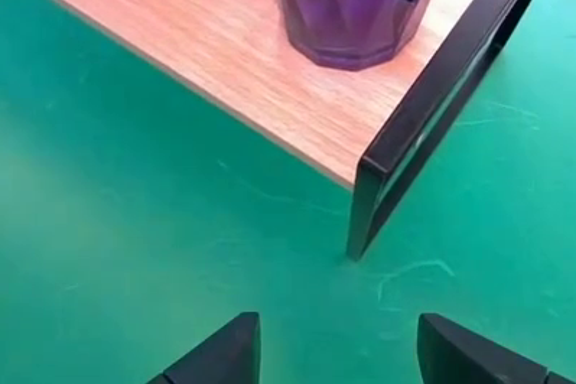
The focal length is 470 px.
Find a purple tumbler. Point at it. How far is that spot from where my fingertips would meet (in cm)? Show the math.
Where the fingertips would meet: at (354, 335), depth ≈ 10.9 cm
Purple tumbler: at (348, 29), depth ≈ 17.6 cm
Forward = object depth − fingertip depth = 17.6 − 10.9 = 6.7 cm
Right of the fingertips ≈ 0.4 cm
Down from the fingertips ≈ -10.4 cm
Straight-line distance = √(forward² + right² + down²) = √(6.7² + 0.4² + (-10.4)²) = 12.4 cm
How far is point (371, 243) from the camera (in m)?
0.332
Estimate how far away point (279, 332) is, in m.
0.325
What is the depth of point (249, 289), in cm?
33.2
